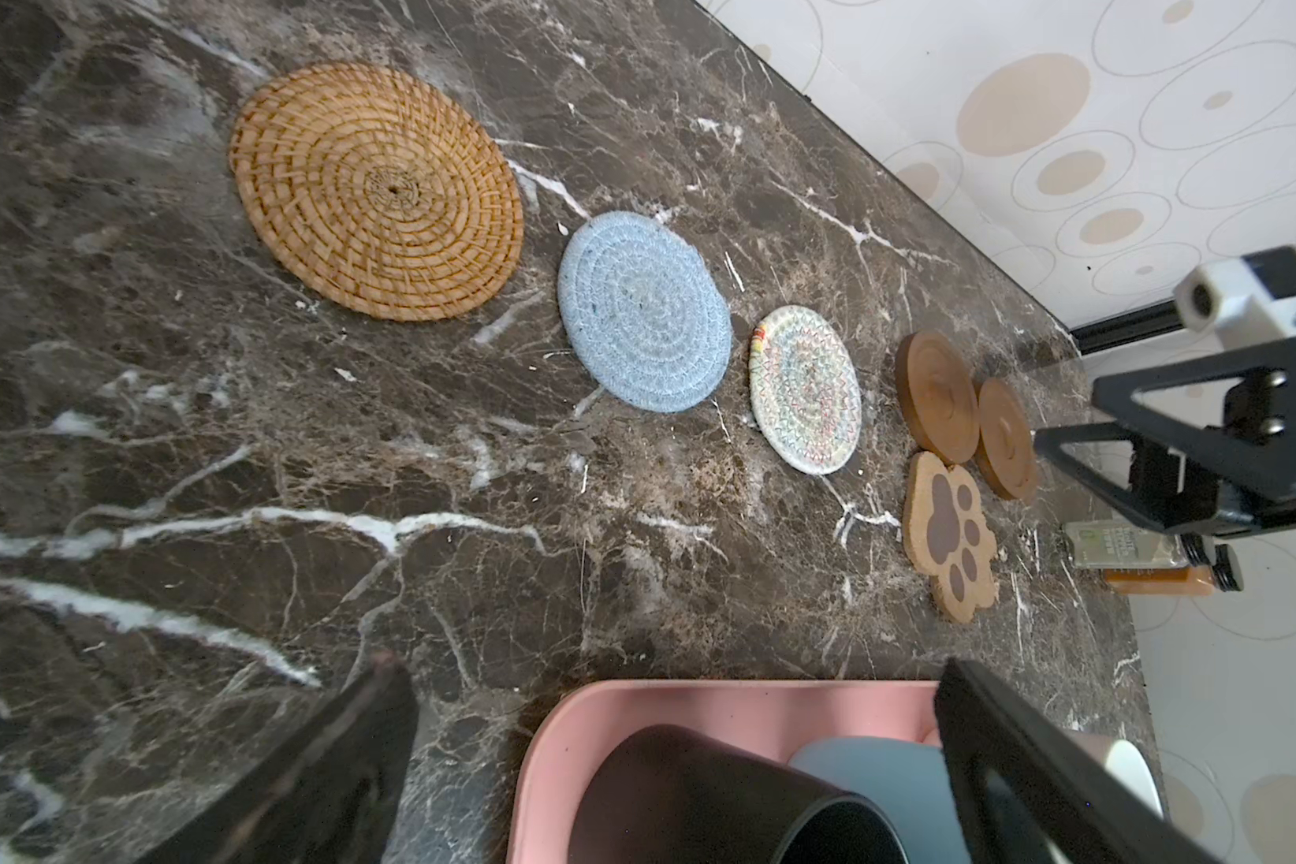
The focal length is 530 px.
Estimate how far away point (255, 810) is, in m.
0.06
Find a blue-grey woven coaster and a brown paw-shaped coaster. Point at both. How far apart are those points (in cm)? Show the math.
Blue-grey woven coaster: pixel (639, 300), depth ~ 28.1 cm
Brown paw-shaped coaster: pixel (949, 540), depth ~ 40.9 cm
Difference in the image plane ~ 27.5 cm
Depth difference = 40.9 - 28.1 = 12.8 cm
Total distance = sqrt(difference in the image plane**2 + depth difference**2) = sqrt(27.5**2 + 12.8**2) = 30.3 cm
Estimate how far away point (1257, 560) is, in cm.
60.0
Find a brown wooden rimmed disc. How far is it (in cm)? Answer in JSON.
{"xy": [933, 382], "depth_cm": 44.2}
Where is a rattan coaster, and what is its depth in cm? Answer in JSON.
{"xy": [377, 182], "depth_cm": 21.5}
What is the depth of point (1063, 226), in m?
0.61
